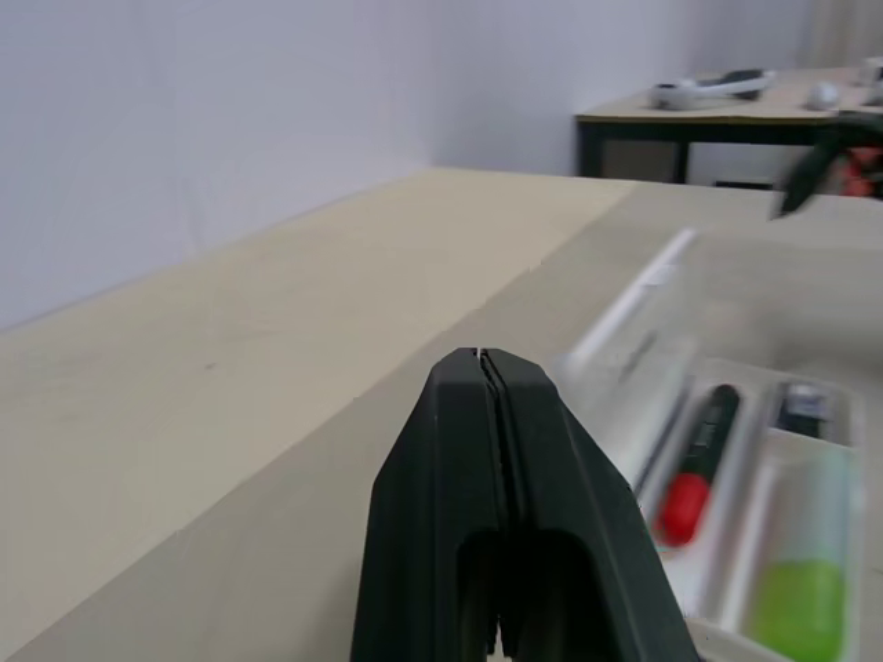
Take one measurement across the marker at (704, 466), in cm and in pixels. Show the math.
Real span ≈ 1.7 cm
Endpoints: (684, 459), (716, 471)
Span in the image = sqrt((716 - 684)^2 + (471 - 459)^2) = 34 px
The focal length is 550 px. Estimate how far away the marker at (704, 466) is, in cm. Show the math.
Depth = focal length * real span / span in the image = 550 * 1.7 / 34 = 27.5 cm
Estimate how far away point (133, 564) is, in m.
0.265
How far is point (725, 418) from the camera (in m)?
0.300
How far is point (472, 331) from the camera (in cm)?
45.6
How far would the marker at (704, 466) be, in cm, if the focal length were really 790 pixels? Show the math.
Depth = focal length * real span / span in the image = 790 * 1.7 / 34 = 39.5 cm
